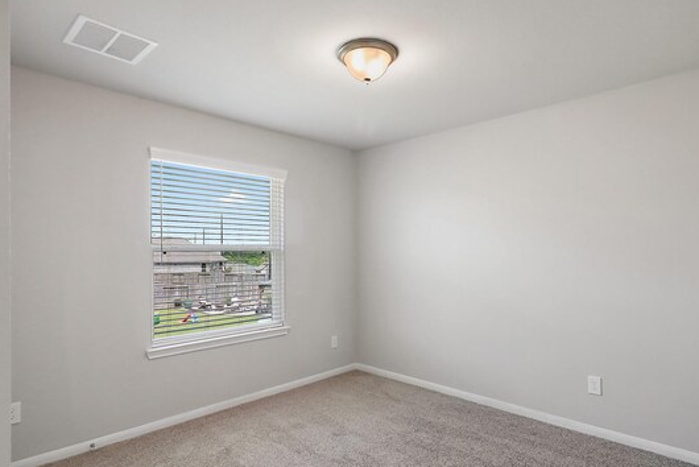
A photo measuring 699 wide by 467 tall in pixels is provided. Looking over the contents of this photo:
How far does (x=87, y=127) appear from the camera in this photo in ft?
9.40

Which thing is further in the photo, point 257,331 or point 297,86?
point 257,331

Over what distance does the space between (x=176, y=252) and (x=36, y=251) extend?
892 millimetres

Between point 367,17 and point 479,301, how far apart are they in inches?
97.3

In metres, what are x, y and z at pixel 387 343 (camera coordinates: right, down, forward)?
(0.39, 1.14, 4.37)

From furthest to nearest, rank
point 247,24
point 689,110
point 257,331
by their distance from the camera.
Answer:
point 257,331
point 689,110
point 247,24

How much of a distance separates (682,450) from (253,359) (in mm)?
3126

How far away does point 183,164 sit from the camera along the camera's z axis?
3.35 metres

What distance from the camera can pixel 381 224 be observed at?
4463 millimetres

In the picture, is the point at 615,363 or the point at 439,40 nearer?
the point at 439,40

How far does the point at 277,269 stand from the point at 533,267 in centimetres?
221

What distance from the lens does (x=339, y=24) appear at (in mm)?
2153

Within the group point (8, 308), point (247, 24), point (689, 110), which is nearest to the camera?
point (8, 308)

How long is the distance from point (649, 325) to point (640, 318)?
0.21 ft

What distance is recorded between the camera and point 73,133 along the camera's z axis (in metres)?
2.81

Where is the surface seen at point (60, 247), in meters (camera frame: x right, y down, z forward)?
(-1.83, 0.09, 2.72)

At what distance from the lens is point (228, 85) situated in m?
2.89

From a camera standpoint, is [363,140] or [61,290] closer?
[61,290]

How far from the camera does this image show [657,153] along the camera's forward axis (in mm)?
2769

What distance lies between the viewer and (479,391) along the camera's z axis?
3.61 metres

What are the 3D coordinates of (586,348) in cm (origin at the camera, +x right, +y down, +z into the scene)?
(170, 83, 303)

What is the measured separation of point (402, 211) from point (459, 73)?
1761 millimetres

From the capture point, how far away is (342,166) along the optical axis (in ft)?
15.0
